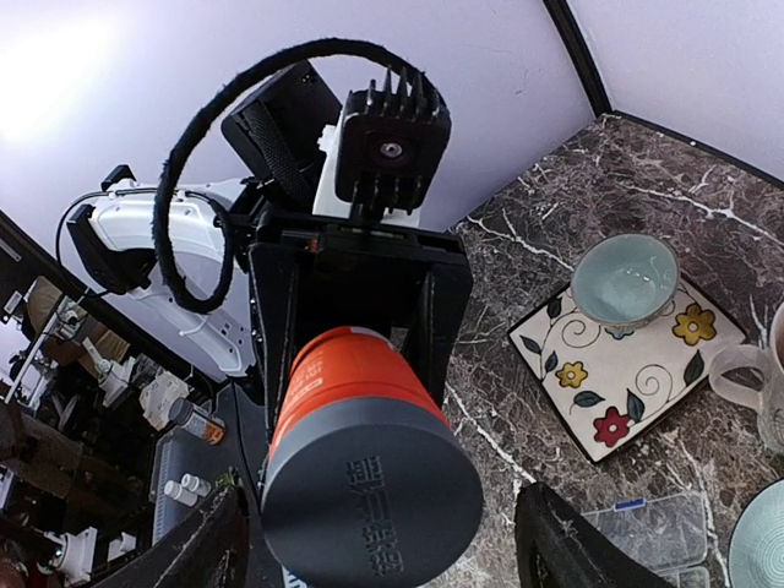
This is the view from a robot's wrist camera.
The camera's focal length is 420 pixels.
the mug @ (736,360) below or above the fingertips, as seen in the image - above
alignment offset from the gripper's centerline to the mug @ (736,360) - 10 inches to the right; 2 inches down
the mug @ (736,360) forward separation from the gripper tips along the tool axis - 5 inches
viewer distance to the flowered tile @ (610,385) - 15 inches
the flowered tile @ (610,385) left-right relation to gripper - right
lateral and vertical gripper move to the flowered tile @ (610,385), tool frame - 9 inches to the right; 6 inches down
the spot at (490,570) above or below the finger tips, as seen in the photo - below
